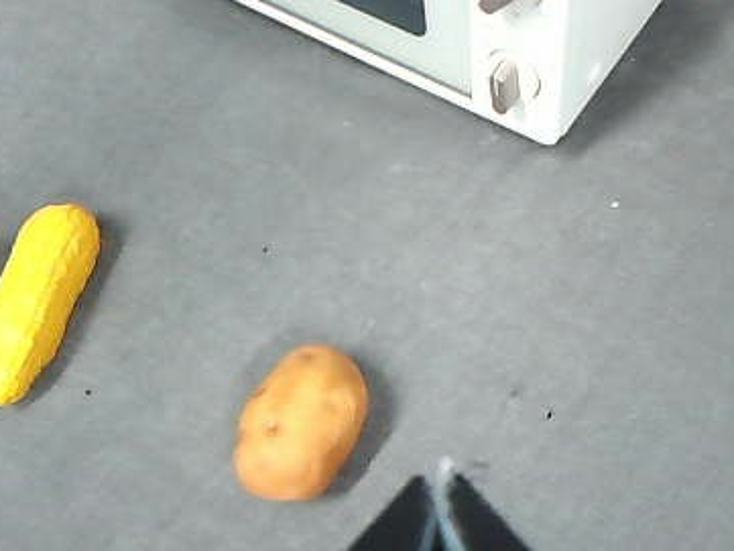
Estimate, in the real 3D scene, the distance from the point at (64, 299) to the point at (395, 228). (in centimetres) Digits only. 21.0
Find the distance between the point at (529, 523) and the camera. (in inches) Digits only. 19.5
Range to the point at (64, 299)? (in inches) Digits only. 22.8
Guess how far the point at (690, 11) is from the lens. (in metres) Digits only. 0.670
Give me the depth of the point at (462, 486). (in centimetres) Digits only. 12.0
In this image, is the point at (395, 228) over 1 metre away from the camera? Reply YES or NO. NO
